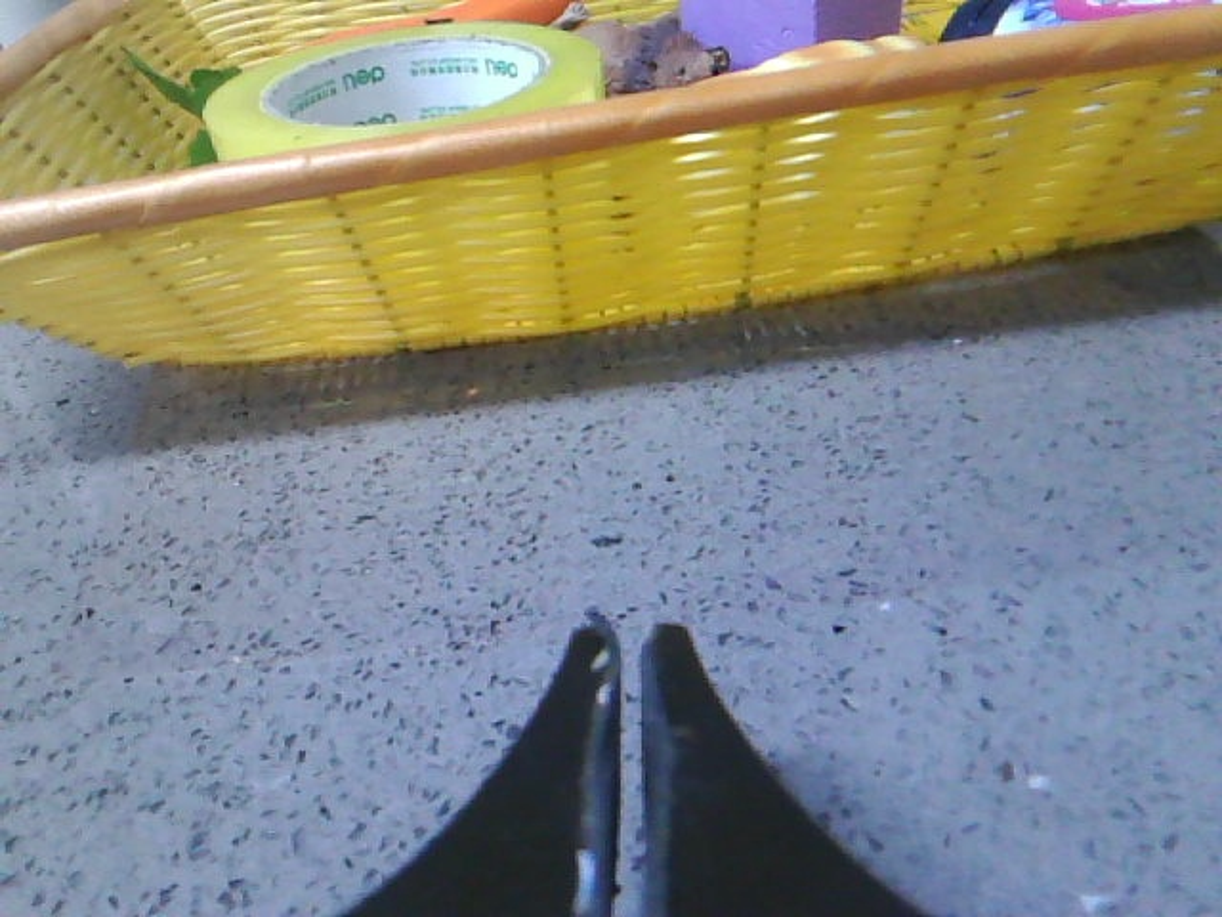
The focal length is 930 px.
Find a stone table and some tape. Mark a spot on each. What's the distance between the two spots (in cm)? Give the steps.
Stone table: pixel (575, 497), depth ≈ 20.3 cm
Tape: pixel (405, 86), depth ≈ 30.4 cm
Offset across the image ≈ 14.0 cm
Depth offset = 30.4 − 20.3 = 10.1 cm
Distance = √(offset across the image² + depth offset²) = √(14.0² + 10.1²) = 17.3 cm
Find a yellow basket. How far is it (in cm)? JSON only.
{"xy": [631, 218], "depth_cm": 21.0}
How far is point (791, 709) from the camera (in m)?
0.16
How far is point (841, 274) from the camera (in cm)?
24.0
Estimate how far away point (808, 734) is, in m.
0.15
